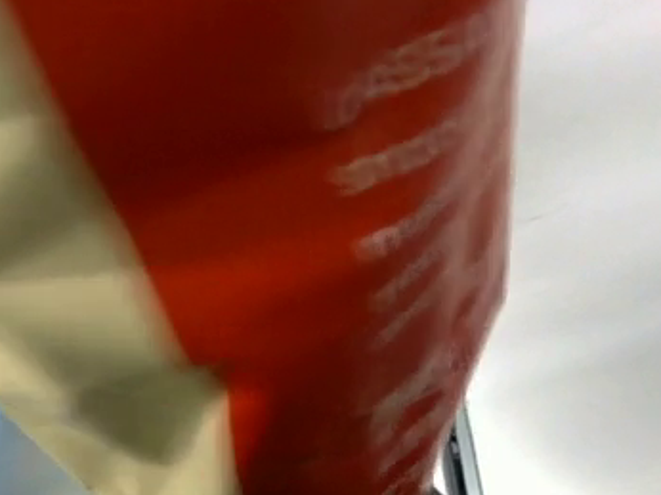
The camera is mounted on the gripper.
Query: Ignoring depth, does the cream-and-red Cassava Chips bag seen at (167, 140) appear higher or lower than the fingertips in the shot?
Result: higher
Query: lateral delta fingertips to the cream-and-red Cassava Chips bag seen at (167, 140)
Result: 0.6 centimeters left
